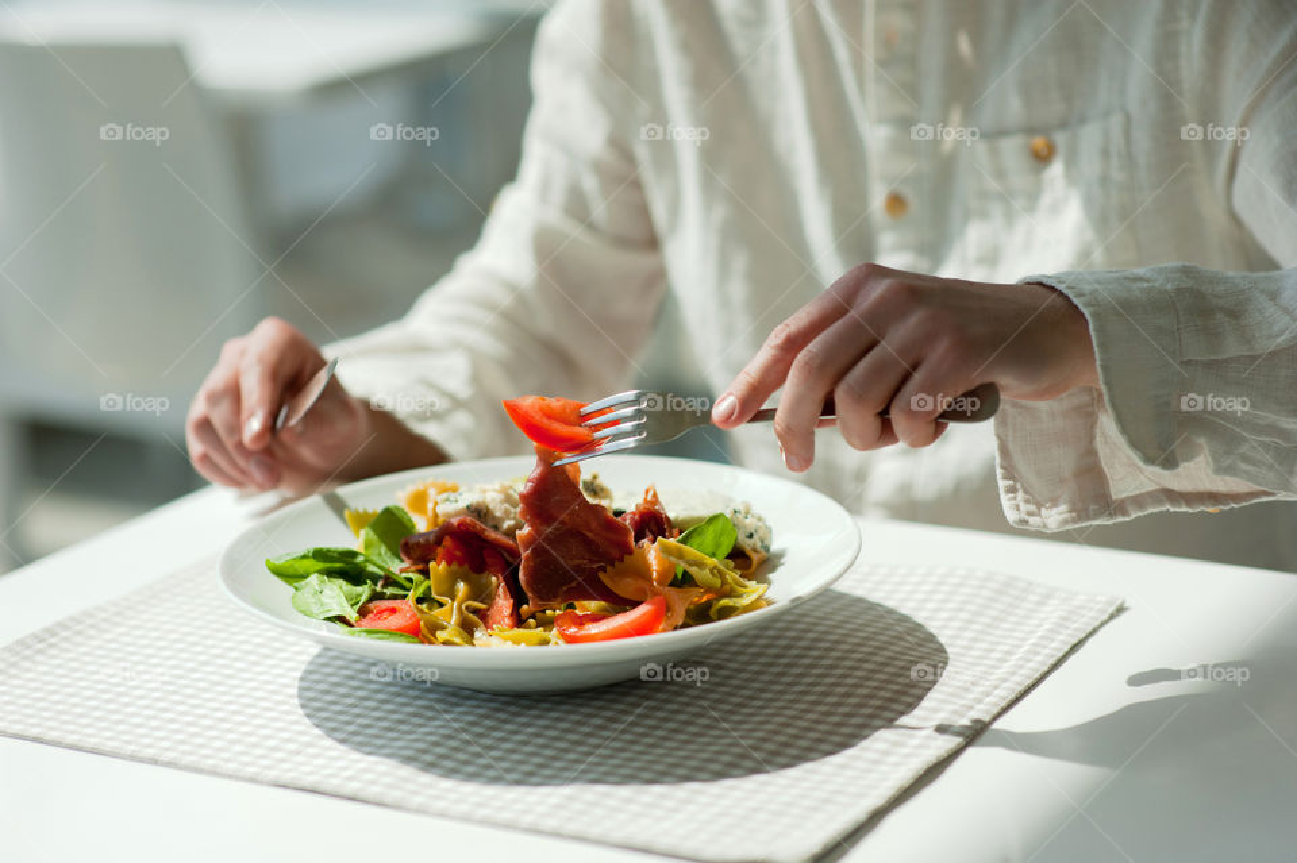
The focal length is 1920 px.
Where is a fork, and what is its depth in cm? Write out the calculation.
Location: (696, 412)
Edges: (582, 424), (996, 400)
Size in pixels = sqrt((996 - 582)^2 + (424 - 400)^2) = 415 px
Actual size ≈ 18.1 cm
Depth = focal length * actual size / size in pixels = 1920 * 18.1 / 415 = 83.7 cm
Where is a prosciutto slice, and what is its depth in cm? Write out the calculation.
Location: (566, 539)
Edges: (538, 447), (584, 598)
Size in pixels = sqrt((584 - 538)^2 + (598 - 447)^2) = 158 px
Actual size ≈ 6.6 cm
Depth = focal length * actual size / size in pixels = 1920 * 6.6 / 158 = 80.2 cm
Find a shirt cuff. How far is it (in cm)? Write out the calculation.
Location: (1109, 420)
Edges: (1088, 523), (1142, 272)
Size in pixels = sqrt((1142 - 1088)^2 + (523 - 272)^2) = 257 px
Actual size ≈ 11.6 cm
Depth = focal length * actual size / size in pixels = 1920 * 11.6 / 257 = 86.7 cm
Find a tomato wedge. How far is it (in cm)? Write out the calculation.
Location: (612, 623)
Edges: (557, 631), (665, 615)
Size in pixels = sqrt((665 - 557)^2 + (631 - 615)^2) = 109 px
Actual size ≈ 4.4 cm
Depth = focal length * actual size / size in pixels = 1920 * 4.4 / 109 = 77.5 cm
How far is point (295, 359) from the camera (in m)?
1.058
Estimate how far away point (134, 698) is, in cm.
81.3
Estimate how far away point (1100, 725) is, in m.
0.783
